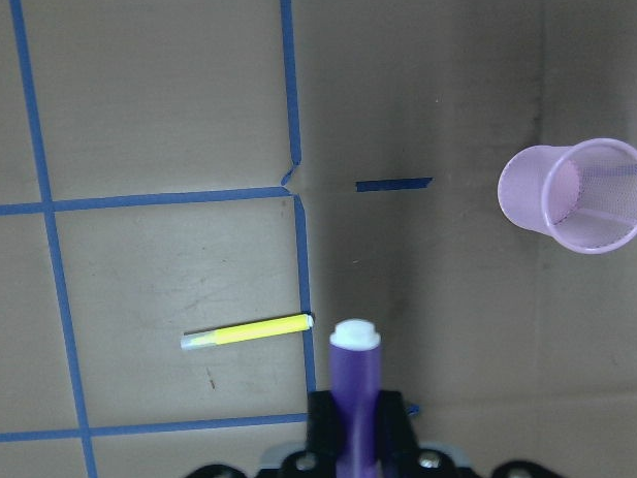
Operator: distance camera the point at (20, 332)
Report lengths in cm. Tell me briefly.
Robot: Close to 48.2 cm.
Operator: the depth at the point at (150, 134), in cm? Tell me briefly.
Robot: 45.1 cm.
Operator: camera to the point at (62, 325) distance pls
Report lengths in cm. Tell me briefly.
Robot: Close to 48.2 cm.
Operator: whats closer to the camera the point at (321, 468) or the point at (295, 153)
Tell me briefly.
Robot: The point at (321, 468) is the nearer one.
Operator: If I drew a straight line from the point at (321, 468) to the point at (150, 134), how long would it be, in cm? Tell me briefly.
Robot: Somewhere around 40.6 cm.
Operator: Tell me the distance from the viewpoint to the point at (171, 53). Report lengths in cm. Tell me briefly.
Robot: Depth: 43.8 cm.
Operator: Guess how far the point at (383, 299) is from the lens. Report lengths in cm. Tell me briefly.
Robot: Maybe 48.3 cm.
